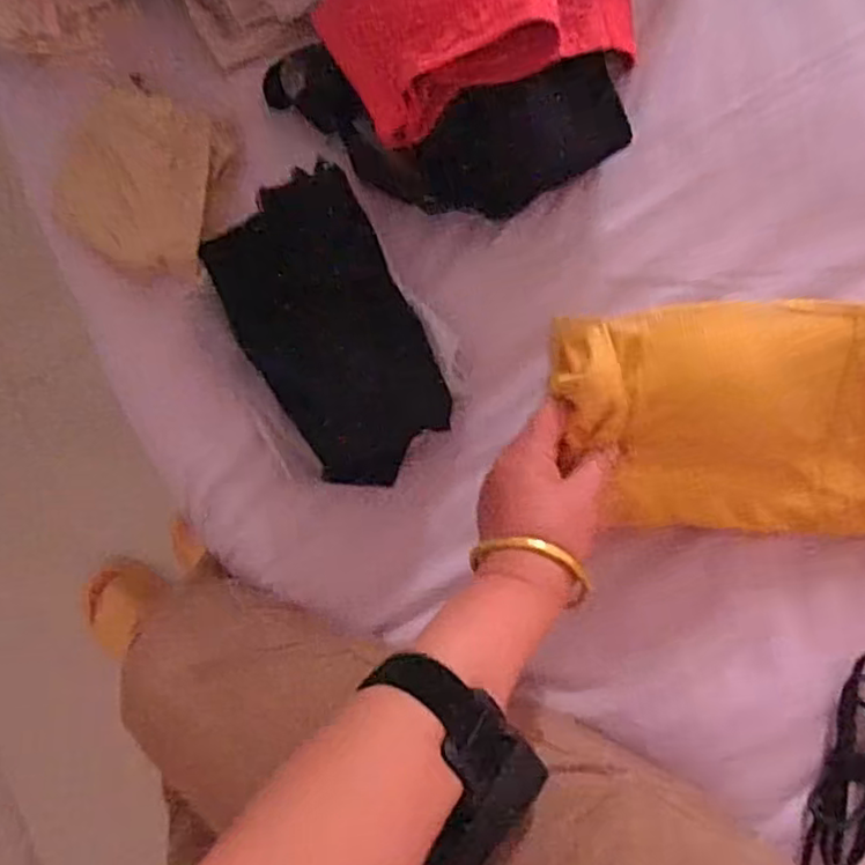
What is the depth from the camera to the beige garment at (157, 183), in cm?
52.9
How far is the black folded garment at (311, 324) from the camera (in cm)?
49.1
